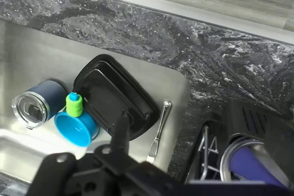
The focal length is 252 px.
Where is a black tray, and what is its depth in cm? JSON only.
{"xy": [105, 89], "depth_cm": 57.1}
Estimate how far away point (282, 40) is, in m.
0.38
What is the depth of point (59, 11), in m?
0.44
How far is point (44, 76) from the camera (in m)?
0.67
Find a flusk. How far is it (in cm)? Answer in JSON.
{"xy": [52, 95], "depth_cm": 60.9}
